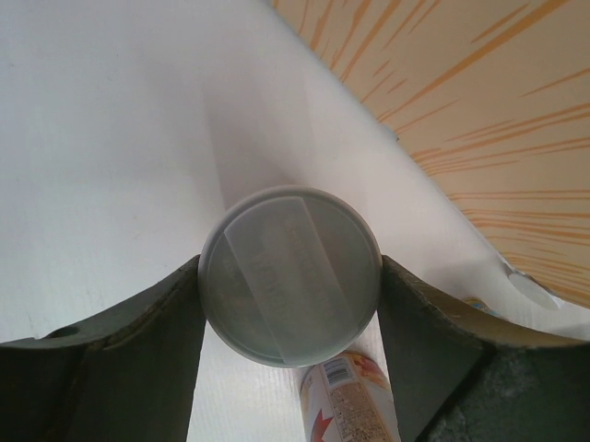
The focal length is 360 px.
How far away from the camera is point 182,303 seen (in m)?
0.107

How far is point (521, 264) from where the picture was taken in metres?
0.235

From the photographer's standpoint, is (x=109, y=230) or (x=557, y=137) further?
(x=109, y=230)

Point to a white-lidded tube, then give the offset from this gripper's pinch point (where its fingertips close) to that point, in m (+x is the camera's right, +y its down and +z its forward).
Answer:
(277,230), offset (-0.005, -0.015, -0.027)

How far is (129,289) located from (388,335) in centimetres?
18.7

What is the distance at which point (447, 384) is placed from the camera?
7.5 centimetres

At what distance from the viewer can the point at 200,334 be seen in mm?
126

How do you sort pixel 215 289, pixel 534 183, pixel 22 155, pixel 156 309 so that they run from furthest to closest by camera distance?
pixel 22 155, pixel 534 183, pixel 215 289, pixel 156 309

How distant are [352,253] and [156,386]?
0.073 metres

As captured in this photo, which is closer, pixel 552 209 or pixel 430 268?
pixel 552 209

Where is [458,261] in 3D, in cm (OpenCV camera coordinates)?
(11.8, 2.9, 26.1)

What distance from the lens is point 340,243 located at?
0.125 meters

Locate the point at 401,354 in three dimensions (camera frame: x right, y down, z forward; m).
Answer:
(0.031, 0.040, 0.108)

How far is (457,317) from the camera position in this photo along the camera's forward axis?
83 mm

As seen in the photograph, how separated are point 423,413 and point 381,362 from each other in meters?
0.185

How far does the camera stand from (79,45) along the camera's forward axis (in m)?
0.223

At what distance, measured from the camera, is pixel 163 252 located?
0.241 meters

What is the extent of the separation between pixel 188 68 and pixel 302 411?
0.786 feet
